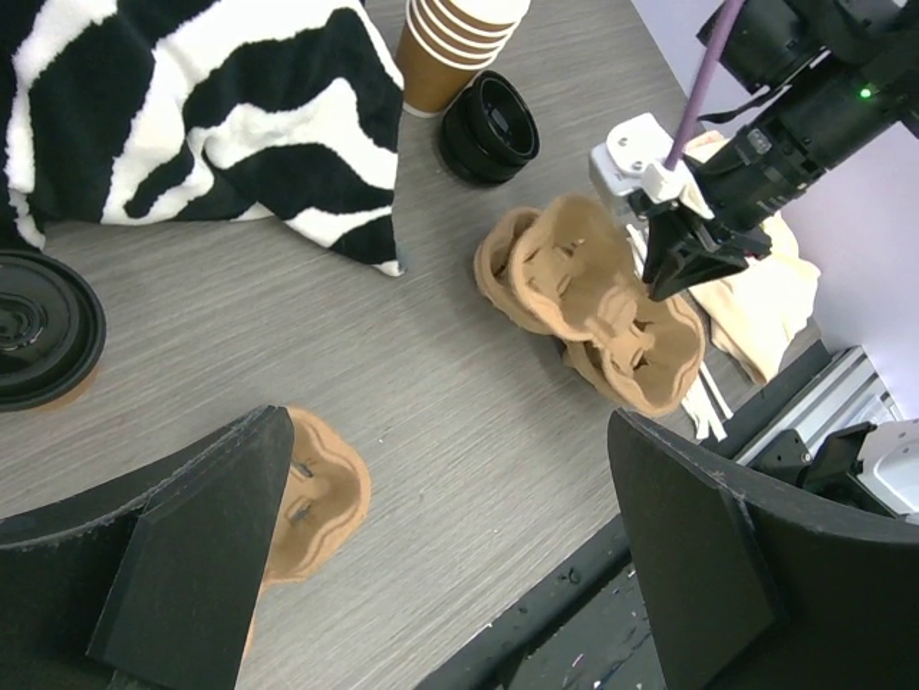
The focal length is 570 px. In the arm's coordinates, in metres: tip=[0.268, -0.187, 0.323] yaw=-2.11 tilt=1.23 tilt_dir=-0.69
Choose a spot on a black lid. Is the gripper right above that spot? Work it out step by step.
Black lid: at (52, 316)
Going straight down, the gripper lands at: (287, 495)
Offset right in the picture ≈ -0.142 m
Offset up in the picture ≈ 0.080 m
Picture right, in the arm's axes = (cos(yaw), sin(yaw)) = (cos(-2.11), sin(-2.11)) = (-0.513, -0.858)
Picture up, in the arm's axes = (-sin(yaw), cos(yaw)) = (0.858, -0.513)
Move = offset right · picture right + offset up · picture up = -0.142 · (-0.513, -0.858) + 0.080 · (0.858, -0.513) = (0.141, 0.081) m
New position = tip + move = (0.268, -0.187) + (0.141, 0.081) = (0.409, -0.106) m
Length of the move = √(0.141² + 0.081²) = 0.163 m
Lined up (within 0.02 m)? 0.163 ≥ 0.02, so no
